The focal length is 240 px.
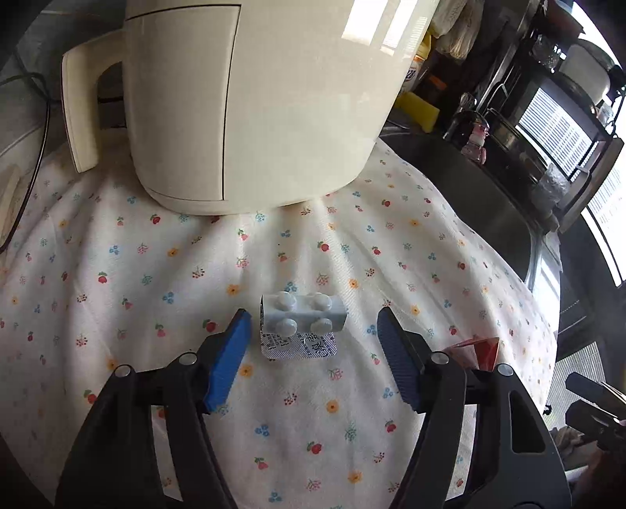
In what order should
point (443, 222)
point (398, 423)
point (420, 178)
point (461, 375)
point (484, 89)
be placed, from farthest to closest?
point (484, 89), point (420, 178), point (443, 222), point (398, 423), point (461, 375)

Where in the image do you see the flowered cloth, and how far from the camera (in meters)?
[137, 274], 0.118 meters

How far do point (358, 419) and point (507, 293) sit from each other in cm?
19.7

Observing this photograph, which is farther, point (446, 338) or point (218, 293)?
point (446, 338)

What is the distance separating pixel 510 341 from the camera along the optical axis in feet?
0.49

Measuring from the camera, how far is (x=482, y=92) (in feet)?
1.25

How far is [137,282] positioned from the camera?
11.6cm

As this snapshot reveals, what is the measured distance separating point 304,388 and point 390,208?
0.534 feet

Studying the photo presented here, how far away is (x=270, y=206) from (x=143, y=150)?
9.6 cm

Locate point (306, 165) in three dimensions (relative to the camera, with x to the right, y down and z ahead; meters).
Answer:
(-0.004, -0.054, 0.148)

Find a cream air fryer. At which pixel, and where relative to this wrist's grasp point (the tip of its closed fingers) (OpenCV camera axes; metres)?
[250,97], offset (-0.028, -0.104, -0.039)

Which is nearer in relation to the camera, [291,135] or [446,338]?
[291,135]

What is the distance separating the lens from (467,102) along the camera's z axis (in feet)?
1.16

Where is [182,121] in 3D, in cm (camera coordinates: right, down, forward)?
(-6.2, -6.1, 9.1)

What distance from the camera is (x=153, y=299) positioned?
0.11 m

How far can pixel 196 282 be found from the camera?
0.416 feet

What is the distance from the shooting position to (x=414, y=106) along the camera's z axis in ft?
1.32

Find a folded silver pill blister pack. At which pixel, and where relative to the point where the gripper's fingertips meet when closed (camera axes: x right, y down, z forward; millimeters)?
[299,326], offset (-6, 0, -22)

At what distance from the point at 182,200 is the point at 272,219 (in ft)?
0.21

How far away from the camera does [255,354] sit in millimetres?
116
